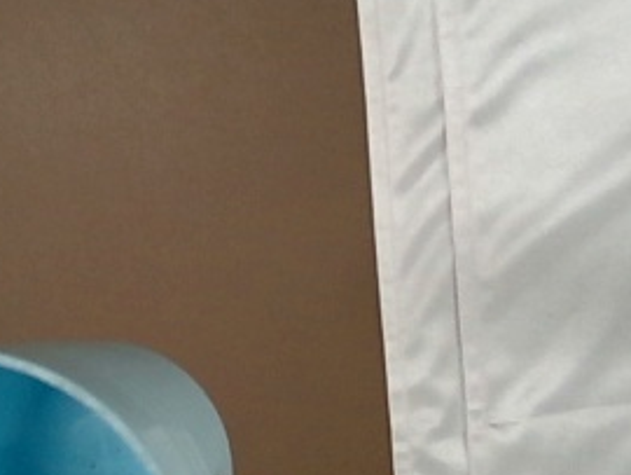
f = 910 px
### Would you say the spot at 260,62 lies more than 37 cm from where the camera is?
Yes.

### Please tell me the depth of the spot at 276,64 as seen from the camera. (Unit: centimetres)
50 cm.

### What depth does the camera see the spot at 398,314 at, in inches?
20 in.

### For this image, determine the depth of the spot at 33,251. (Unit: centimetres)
53 cm.

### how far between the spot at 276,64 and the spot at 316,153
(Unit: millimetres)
54 mm.

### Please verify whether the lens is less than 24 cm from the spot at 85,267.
No.

